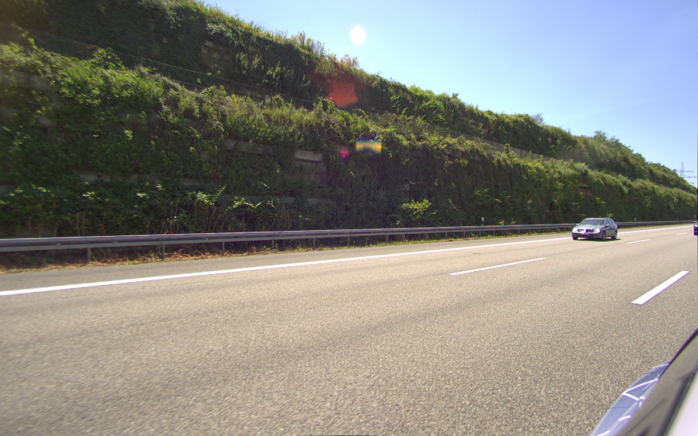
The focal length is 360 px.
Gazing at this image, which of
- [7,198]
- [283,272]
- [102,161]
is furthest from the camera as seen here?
[102,161]

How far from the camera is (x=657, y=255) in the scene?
1305 cm

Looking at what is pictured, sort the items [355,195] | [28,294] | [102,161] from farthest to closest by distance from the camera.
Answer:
[355,195]
[102,161]
[28,294]

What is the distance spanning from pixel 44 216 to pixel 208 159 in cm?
634

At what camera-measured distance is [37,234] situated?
11.0 m

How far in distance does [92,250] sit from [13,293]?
4.74 metres

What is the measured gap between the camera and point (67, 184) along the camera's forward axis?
1224 centimetres

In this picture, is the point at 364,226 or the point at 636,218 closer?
the point at 364,226

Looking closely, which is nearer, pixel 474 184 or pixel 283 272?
pixel 283 272

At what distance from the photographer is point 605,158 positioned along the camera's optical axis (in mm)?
72633

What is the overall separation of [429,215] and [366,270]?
16.2 metres

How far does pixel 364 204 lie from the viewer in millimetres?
20657

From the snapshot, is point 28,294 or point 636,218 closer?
point 28,294

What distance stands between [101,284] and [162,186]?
760 centimetres

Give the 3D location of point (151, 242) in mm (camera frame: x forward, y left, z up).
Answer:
(11247, 6004, -848)

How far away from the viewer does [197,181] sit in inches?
606

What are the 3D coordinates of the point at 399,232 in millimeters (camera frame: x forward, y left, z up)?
(18693, -2849, -916)

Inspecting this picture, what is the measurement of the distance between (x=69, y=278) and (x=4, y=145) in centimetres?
670

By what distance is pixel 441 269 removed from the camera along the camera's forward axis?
9628 millimetres

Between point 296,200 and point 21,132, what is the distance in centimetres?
1052

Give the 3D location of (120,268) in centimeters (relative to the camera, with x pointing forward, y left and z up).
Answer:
(943, 585, -138)

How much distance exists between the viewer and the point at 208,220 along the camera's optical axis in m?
15.0

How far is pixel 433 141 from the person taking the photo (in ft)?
88.3
